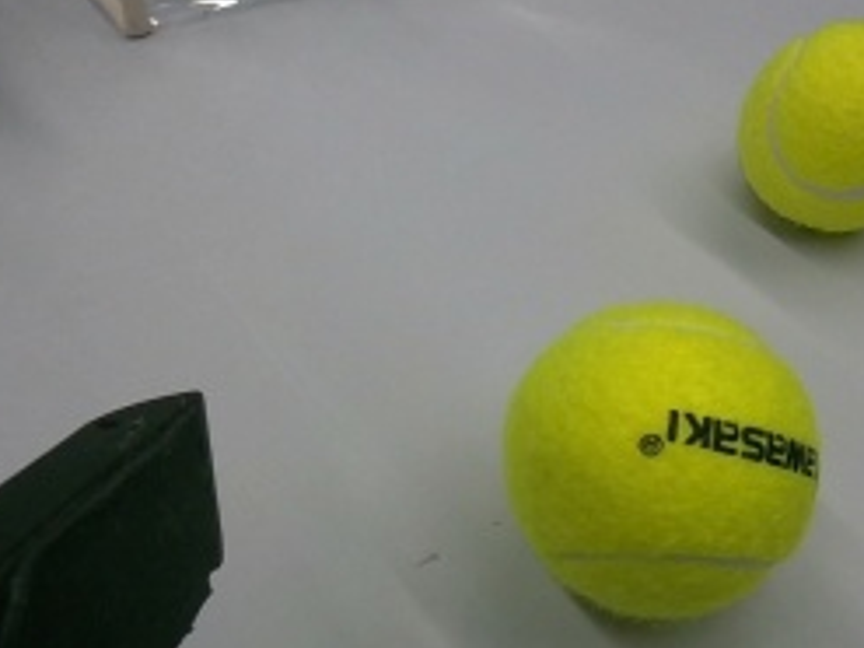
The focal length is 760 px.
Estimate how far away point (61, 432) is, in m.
0.194
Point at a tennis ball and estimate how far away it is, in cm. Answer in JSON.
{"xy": [662, 436], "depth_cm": 13.6}
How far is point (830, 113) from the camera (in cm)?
22.5
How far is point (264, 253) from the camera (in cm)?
24.0
